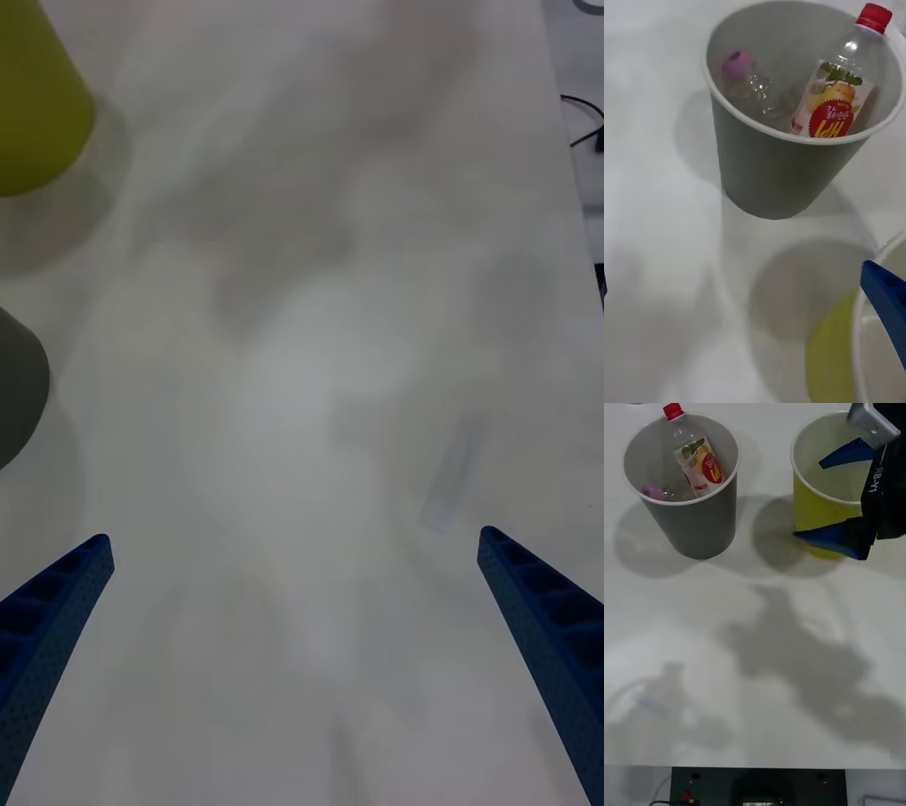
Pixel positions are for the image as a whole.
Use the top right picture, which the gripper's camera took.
How far from the camera would you say the gray bin near (788,168) is, in cm? No need to be exact. -> Around 34 cm.
is the pink cap near (738,64) further away than 87 cm from cam -> no
Which one's further back, the surface at (619,220) or the surface at (626,353)? -> The surface at (619,220) is further.
Need to know if the surface at (798,330) is further from the camera than the surface at (828,371). -> yes
From the camera, how far is the surface at (859,102), in cm? No need to be exact. -> Approximately 36 cm.
Camera-to-surface at (873,52) range, in cm? No need to be exact. -> Maybe 36 cm.
